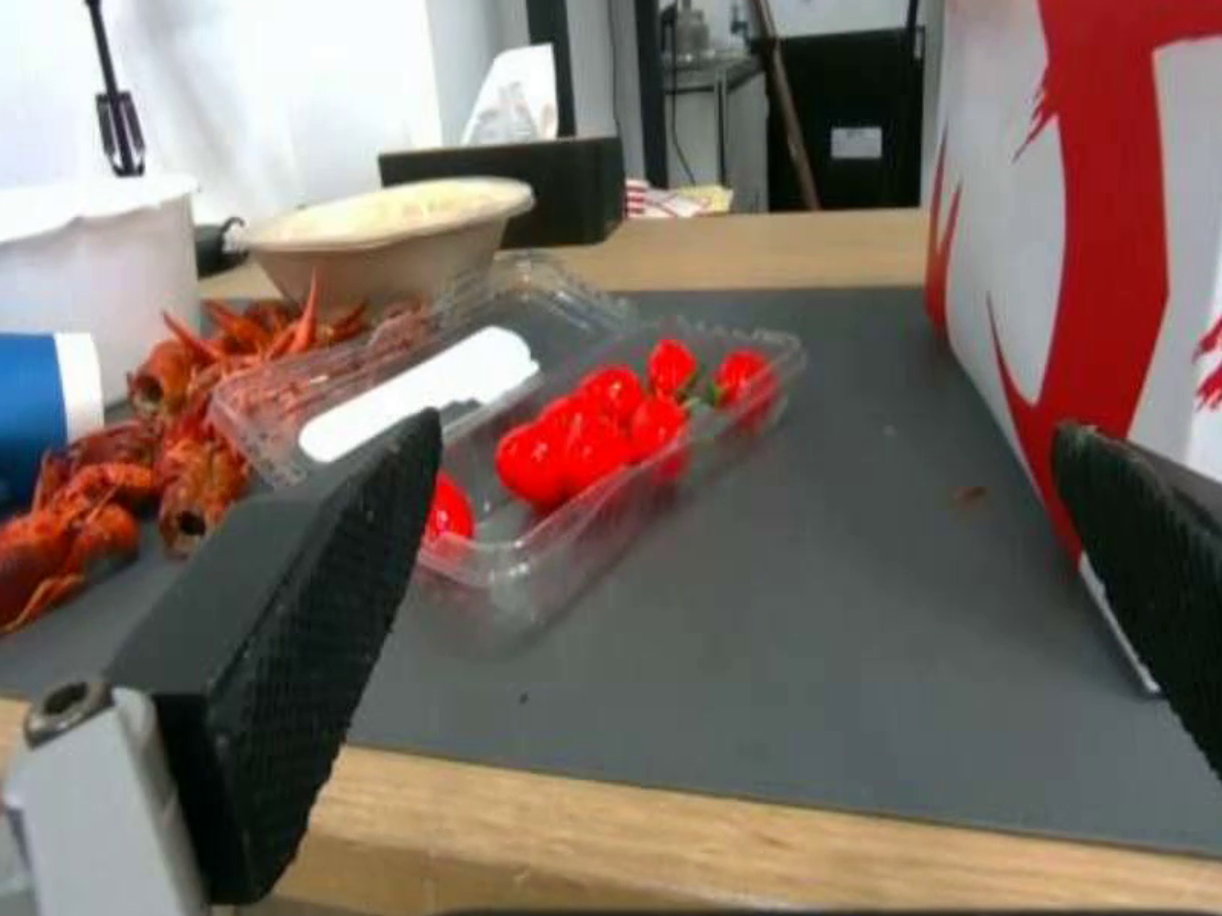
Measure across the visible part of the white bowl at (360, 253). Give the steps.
Physical size ≈ 15.6 cm
Opposite edges: (265, 271), (504, 226)
Apparent size = √((504 - 265)² + (271 - 226)²) = 243 px
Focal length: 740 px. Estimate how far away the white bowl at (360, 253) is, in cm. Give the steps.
Depth = focal length × physical size / apparent size = 740 × 15.6 / 243 = 47.5 cm
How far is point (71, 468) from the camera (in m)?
0.337
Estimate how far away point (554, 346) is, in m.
0.439
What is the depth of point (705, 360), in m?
0.391
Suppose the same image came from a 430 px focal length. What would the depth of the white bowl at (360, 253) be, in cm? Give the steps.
Depth = focal length × physical size / apparent size = 430 × 15.6 / 243 = 27.6 cm
